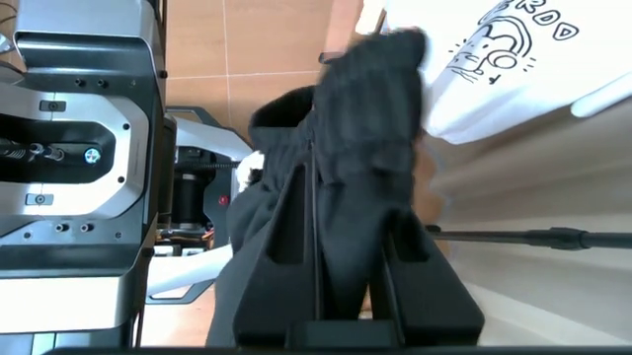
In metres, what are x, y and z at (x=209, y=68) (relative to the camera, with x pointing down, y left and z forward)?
(-0.445, 0.414, 1.282)

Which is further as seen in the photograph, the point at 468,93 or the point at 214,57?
the point at 214,57

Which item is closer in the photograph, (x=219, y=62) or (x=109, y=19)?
(x=109, y=19)

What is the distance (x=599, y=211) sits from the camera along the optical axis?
0.671m

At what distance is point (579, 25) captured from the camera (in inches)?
20.36

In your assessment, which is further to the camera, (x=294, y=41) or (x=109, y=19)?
(x=294, y=41)

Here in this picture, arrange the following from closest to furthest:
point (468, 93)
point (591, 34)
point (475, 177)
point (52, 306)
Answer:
1. point (52, 306)
2. point (591, 34)
3. point (468, 93)
4. point (475, 177)

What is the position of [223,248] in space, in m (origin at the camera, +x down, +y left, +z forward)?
(0.207, 0.257, 0.923)

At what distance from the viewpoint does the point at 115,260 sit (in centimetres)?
33.4

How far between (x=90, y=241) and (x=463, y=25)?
71.0cm

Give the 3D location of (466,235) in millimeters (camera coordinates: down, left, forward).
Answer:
(172, -466, 950)

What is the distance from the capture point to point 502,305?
1.008 meters

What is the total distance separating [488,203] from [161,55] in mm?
1054

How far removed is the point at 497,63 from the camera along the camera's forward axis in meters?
0.677

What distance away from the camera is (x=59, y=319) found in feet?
0.982

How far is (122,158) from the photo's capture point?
0.353 m

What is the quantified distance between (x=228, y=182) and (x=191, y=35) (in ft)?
2.340

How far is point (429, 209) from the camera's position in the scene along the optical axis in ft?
4.305

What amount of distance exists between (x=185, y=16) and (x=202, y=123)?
59.6cm

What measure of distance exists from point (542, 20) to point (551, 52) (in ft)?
0.292

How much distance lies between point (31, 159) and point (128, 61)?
151 mm

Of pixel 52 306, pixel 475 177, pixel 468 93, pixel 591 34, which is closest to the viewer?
pixel 52 306

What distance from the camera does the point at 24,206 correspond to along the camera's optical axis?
12.63 inches
